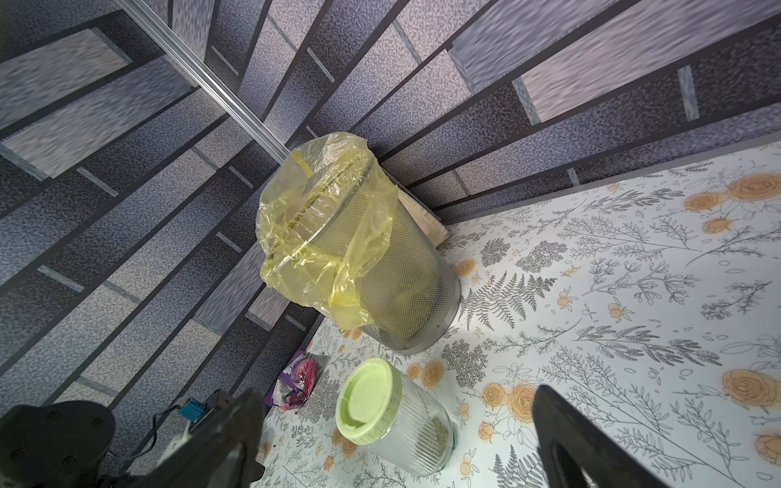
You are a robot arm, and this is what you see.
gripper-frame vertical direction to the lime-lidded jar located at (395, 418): down
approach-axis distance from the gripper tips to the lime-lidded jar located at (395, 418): 112 mm
